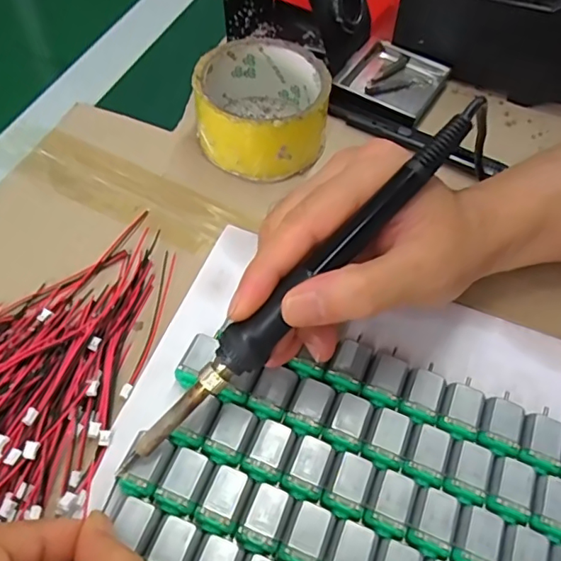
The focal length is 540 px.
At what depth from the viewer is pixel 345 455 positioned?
244 mm

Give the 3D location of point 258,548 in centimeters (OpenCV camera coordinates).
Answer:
(-0.9, 11.1, 22.1)

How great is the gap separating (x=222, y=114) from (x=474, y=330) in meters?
0.19

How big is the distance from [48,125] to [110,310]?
0.16m

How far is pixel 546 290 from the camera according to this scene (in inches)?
12.55

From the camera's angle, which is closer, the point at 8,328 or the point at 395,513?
the point at 395,513

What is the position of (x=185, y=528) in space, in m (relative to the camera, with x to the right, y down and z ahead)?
(-0.039, 0.103, 0.224)

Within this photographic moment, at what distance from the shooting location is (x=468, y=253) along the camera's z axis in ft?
0.77

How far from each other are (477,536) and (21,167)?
0.33m

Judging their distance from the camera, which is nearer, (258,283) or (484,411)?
(258,283)

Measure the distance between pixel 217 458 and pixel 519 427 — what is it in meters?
0.14

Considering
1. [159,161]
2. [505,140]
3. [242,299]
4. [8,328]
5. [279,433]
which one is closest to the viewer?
[242,299]

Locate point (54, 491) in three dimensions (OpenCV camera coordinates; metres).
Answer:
(-0.101, 0.094, 0.241)

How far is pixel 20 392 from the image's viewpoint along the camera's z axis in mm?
251

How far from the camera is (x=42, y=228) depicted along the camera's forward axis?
1.058 feet

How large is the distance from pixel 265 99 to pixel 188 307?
178 millimetres

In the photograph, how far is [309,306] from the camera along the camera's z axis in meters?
0.21

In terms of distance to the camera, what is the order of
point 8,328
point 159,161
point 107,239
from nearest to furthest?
1. point 8,328
2. point 107,239
3. point 159,161

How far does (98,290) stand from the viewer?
297mm

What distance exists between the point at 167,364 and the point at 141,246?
0.08m

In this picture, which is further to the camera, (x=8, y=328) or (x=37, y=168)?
(x=37, y=168)

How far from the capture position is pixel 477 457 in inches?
9.76

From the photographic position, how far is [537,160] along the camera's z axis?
298mm
